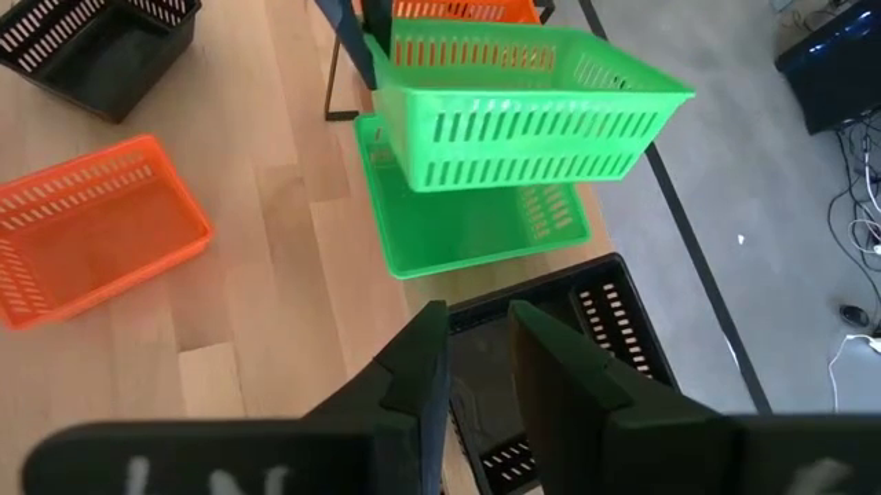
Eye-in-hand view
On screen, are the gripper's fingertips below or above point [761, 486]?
Above
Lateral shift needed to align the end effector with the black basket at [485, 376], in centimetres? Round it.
Right 2 cm
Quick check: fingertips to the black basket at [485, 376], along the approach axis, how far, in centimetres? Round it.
18 cm
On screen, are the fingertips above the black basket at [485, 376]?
Yes
